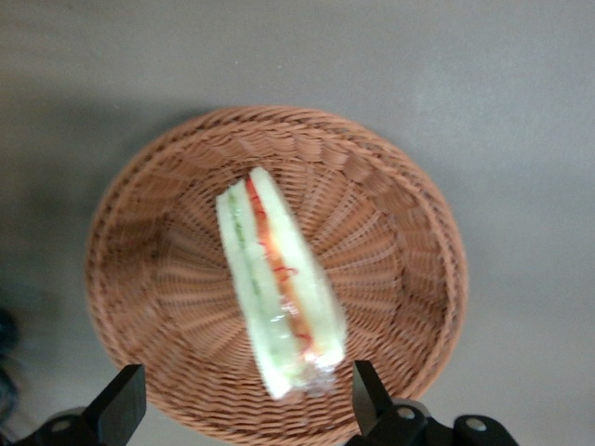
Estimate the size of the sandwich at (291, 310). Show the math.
Real size ≈ 15.2 cm
Edge pixels: (251, 171), (315, 393)
Size in pixels = sqrt((315 - 251)^2 + (393 - 171)^2) = 231 px
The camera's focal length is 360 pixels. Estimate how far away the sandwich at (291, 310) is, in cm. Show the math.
Depth = focal length * real size / size in pixels = 360 * 15.2 / 231 = 23.7 cm
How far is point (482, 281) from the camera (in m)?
0.326
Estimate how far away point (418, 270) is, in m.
0.293
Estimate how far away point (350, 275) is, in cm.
30.9
